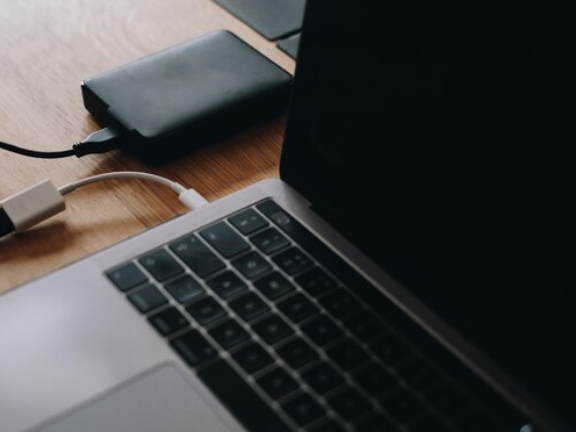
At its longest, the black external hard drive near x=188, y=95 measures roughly eleven centimetres.
